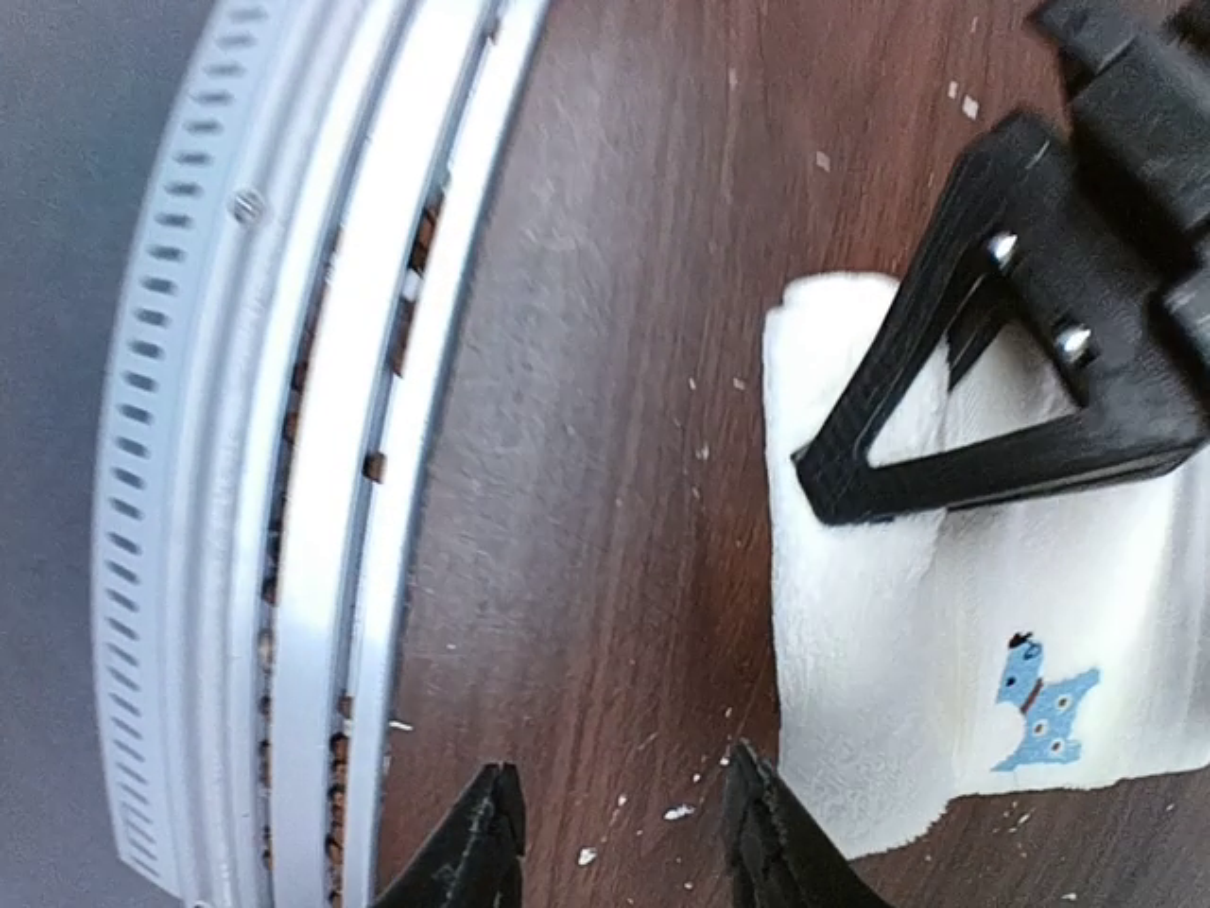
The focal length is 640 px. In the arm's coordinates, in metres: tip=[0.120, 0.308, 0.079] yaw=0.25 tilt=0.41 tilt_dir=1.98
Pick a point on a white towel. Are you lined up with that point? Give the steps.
White towel: at (1010, 647)
Going straight down, the gripper lands at: (643, 654)
Error right in the picture ~ 0.101 m
Error up in the picture ~ -0.002 m
Picture right, in the arm's axes = (cos(yaw), sin(yaw)) = (cos(0.25), sin(0.25)) = (0.969, 0.247)
Picture up, in the arm's axes = (-sin(yaw), cos(yaw)) = (-0.247, 0.969)
Move = error right * picture right + error up * picture up = 0.101 * (0.969, 0.247) + (-0.002) * (-0.247, 0.969) = (0.098, 0.023) m
New position = tip + move = (0.120, 0.308) + (0.098, 0.023) = (0.218, 0.331) m
Length of the move = sqrt(0.098**2 + 0.023**2) = 0.101 m
Lined up (within 0.02 m)? 0.101 >= 0.02, so no
